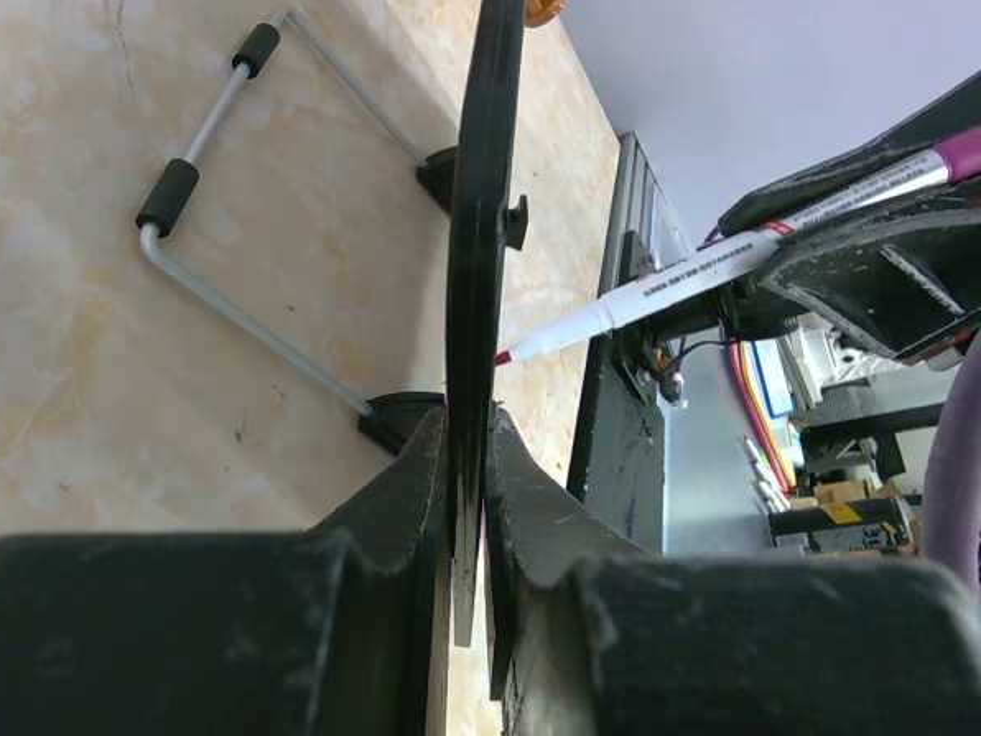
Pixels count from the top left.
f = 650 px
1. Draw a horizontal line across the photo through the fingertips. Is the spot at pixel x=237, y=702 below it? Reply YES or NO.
YES
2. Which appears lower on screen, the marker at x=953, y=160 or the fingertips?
the fingertips
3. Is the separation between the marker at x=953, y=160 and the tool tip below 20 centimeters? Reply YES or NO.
YES
